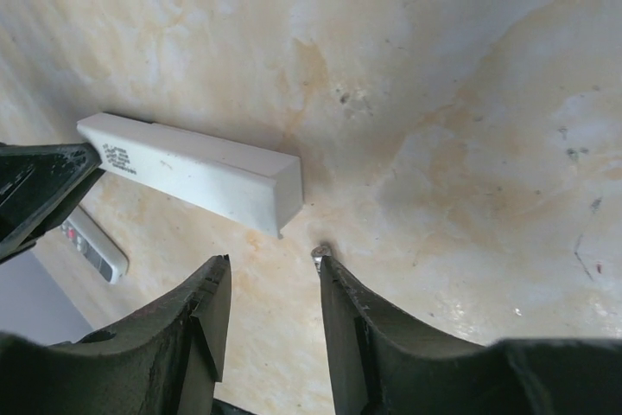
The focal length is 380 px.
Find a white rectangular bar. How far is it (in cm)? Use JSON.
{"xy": [233, 177], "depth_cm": 16.2}
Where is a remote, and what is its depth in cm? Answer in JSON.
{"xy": [93, 244], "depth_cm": 35.9}
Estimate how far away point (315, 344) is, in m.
0.245
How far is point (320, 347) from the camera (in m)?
0.242
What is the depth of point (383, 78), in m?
0.126
